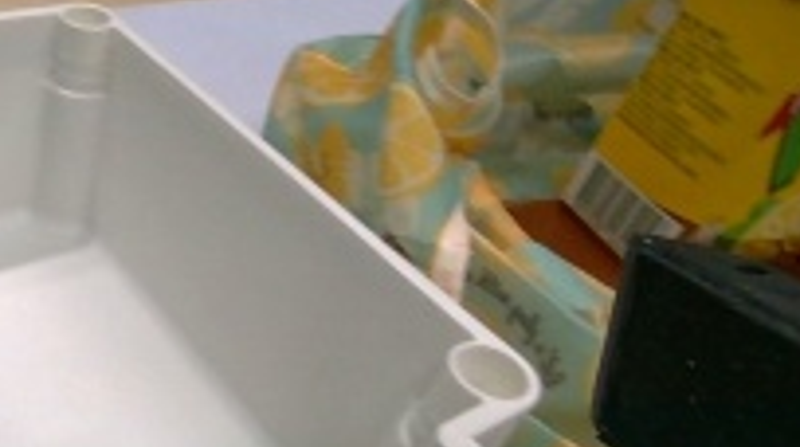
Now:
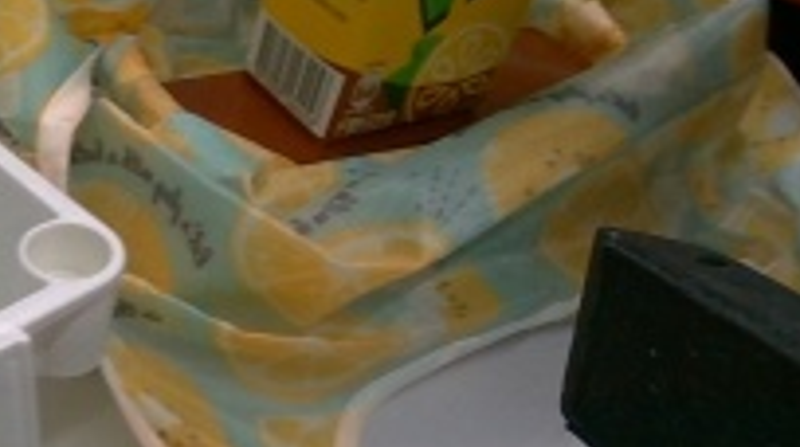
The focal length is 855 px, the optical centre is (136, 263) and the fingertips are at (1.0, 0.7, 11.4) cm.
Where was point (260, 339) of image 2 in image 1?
out of view
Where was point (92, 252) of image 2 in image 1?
[512, 377]
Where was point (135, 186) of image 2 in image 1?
[489, 305]
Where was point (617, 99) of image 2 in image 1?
out of view
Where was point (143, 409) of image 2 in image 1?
out of view
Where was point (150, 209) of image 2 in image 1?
[505, 329]
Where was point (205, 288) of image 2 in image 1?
[553, 408]
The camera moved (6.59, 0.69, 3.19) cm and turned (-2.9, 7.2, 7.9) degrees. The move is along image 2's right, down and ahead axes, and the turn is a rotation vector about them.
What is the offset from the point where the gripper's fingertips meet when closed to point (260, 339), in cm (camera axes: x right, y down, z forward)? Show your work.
Match in image 1: out of view, so can't triangulate
Estimated depth ~ 20.5 cm
Right of the camera = (x - centre x) * depth / focal length = (260 - 136) * 20.5 / 855 = 3.0 cm
Down from the camera = (y - centre y) * depth / focal length = (339 - 263) * 20.5 / 855 = 1.8 cm
From the fingertips = (right, down, depth) - fingertips = (3.0, 1.8, 20.5) - (1.0, 0.7, 11.4) = (2.0, 1.1, 9.1) cm
Between the fingers? no
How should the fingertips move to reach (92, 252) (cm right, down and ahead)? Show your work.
Match in image 1: (512, 377)
Lens distortion: small
Without the rotation = (512, 377) rotated by (2.9, -7.2, -7.9) degrees = (397, 286)
Parallax in x = 397 - 92 = 305 px
Pixels from centre = 397 - 136 = 261 px
Depth = (focal length * move right - pixels from centre * move ahead) / parallax = (855 * 6.59 - 261 * 3.19) / 305 = (5634.45 - 832.59) / 305 = 4801.86 / 305 = 15.7 cm
Right of the camera = (x - centre x) * depth / focal length = (92 - 136) * 15.7 / 855 = -0.8 cm
Down from the camera = (y - centre y) * depth / focal length = (252 - 263) * 15.7 / 855 = -0.2 cm
From the fingertips = (right, down, depth) - fingertips = (-0.8, -0.2, 15.7) - (1.0, 0.7, 11.4) = (-1.8, -0.9, 4.3) cm
Between the fingers? no
